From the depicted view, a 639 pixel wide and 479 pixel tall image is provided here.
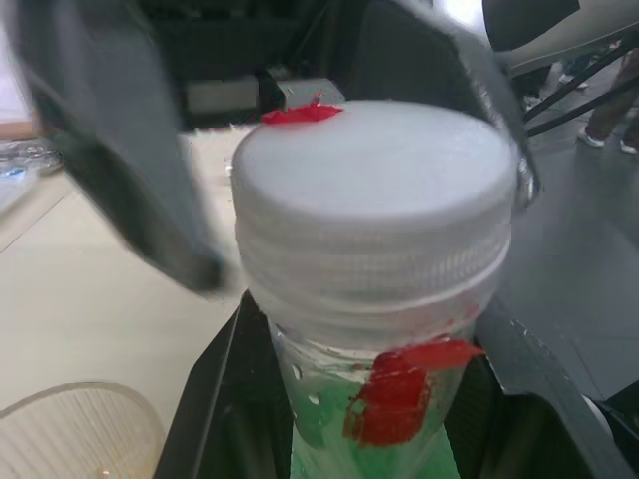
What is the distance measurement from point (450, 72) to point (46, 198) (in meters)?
0.486

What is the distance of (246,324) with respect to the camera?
6.6 centimetres

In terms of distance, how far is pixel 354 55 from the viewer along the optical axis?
0.284ft

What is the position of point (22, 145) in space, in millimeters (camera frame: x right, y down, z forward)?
(-361, -115, 473)

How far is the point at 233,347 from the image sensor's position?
62 mm

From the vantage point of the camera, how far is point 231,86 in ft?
0.334

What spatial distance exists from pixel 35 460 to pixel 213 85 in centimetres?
14.6

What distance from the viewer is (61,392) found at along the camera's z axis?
0.143m

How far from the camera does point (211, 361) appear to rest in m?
0.062

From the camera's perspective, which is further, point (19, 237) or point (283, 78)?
point (19, 237)

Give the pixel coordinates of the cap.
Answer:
[374,214]

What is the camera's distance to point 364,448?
6.3 cm

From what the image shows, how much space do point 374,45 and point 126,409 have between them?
14.5 centimetres

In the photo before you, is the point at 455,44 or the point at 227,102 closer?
the point at 455,44

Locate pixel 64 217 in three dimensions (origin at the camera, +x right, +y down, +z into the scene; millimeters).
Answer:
(-261, -23, 399)

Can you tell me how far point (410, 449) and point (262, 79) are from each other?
3.59 inches

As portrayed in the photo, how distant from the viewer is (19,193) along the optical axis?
40.1 centimetres

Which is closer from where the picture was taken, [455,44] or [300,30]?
[455,44]
